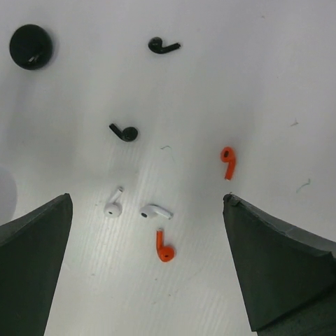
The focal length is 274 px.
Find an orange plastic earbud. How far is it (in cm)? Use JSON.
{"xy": [164, 249], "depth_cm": 27.5}
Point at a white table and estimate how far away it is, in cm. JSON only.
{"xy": [290, 70], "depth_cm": 25.6}
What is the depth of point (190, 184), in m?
0.275
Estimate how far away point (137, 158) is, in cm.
28.7
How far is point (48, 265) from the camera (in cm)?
11.5
